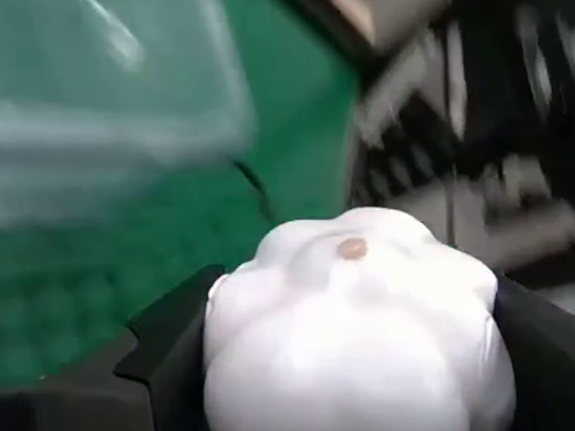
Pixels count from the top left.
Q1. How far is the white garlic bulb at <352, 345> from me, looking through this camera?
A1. 6.9 cm from the camera.

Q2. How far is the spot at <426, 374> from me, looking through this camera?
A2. 6.6 cm from the camera.

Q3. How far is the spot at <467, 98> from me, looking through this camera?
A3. 74.8 cm from the camera.

